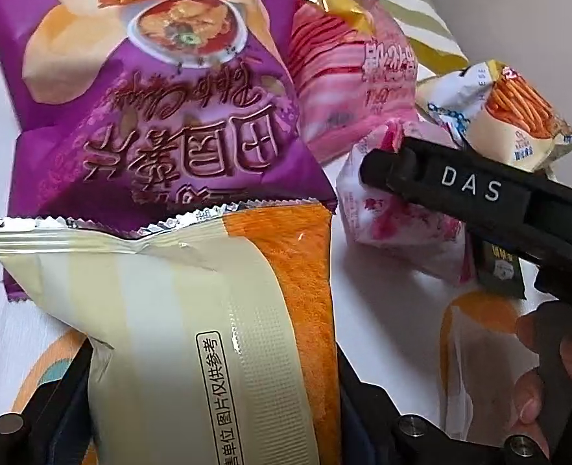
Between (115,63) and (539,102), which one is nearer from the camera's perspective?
(115,63)

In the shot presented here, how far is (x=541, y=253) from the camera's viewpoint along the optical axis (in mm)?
84

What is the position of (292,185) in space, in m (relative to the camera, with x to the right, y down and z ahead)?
(0.002, -0.015, 0.130)

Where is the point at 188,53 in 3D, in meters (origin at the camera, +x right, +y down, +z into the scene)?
(-0.027, -0.054, 0.109)

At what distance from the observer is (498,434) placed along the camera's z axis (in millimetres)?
160

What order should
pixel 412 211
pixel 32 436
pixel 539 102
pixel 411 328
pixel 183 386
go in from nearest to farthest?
pixel 32 436
pixel 183 386
pixel 412 211
pixel 411 328
pixel 539 102

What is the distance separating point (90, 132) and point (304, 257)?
0.072 m

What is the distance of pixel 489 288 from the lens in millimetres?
204

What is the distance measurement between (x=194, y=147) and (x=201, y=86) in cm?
1.9

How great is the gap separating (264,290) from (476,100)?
0.249 m

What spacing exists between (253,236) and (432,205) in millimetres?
54

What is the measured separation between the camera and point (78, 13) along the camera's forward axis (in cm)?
9.8

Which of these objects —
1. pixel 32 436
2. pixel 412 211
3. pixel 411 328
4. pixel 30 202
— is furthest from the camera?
pixel 411 328

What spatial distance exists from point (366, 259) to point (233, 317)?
99mm

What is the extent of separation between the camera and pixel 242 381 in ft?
0.279

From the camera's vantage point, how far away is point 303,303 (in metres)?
0.098

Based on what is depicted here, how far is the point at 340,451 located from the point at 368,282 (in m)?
0.092

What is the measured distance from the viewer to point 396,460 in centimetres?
7.0

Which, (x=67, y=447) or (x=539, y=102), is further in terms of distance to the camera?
(x=539, y=102)

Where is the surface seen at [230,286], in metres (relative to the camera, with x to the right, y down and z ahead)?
(-0.013, 0.013, 0.093)

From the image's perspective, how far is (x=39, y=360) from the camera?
10.5 centimetres

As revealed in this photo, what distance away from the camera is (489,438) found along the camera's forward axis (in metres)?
0.157
